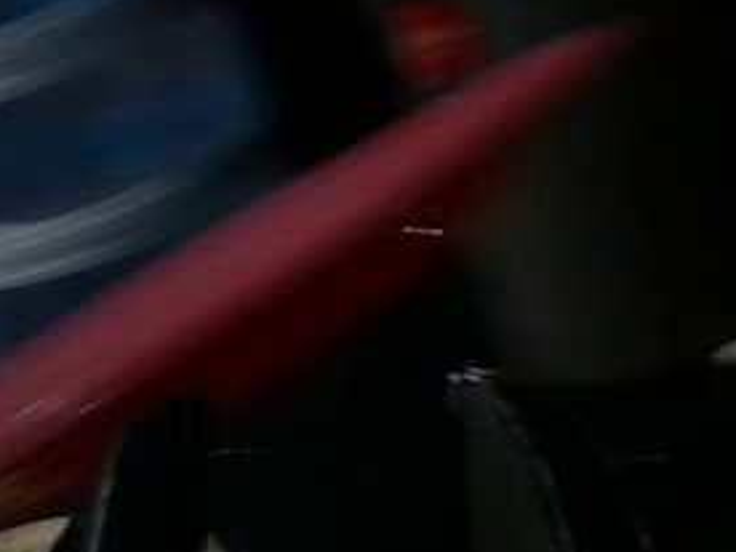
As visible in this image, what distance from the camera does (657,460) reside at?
1.329 feet

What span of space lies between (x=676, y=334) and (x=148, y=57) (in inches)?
12.10

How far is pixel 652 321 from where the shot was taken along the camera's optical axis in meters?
0.435

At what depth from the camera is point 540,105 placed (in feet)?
0.753

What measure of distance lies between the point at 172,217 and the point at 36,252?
7.3 cm

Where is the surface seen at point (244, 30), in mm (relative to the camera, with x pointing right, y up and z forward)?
(-72, 142, 611)

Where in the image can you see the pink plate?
[252, 289]

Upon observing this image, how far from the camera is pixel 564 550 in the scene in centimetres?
8.0

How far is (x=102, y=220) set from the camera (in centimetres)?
54.6

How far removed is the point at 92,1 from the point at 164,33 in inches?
1.71

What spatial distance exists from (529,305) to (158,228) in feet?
0.680

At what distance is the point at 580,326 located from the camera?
443 millimetres

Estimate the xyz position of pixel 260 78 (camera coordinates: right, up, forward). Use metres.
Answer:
(-0.063, 0.115, 0.616)

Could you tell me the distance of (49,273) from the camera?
0.545m

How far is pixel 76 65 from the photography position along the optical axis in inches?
21.59
